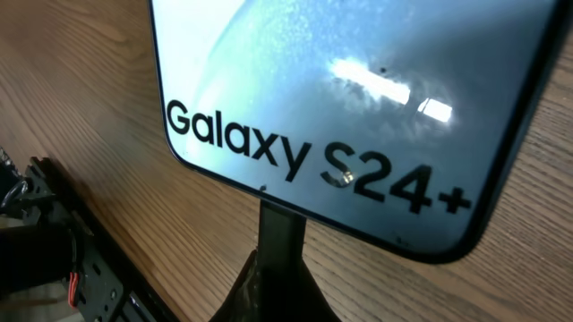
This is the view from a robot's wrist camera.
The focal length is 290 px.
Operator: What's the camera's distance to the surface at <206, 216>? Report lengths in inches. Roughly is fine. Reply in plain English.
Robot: I'd estimate 11 inches.
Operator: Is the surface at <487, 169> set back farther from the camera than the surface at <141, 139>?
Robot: no
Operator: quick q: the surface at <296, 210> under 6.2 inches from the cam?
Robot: yes
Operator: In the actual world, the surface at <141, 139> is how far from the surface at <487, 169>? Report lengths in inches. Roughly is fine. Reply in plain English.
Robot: 13 inches or so.
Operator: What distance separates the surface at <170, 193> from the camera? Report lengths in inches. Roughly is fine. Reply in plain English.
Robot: The depth is 12 inches.
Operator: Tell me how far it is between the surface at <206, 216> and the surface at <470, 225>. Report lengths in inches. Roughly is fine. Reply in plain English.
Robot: I get 10 inches.
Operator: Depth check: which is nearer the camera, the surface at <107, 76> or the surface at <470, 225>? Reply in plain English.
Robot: It's the surface at <470, 225>.
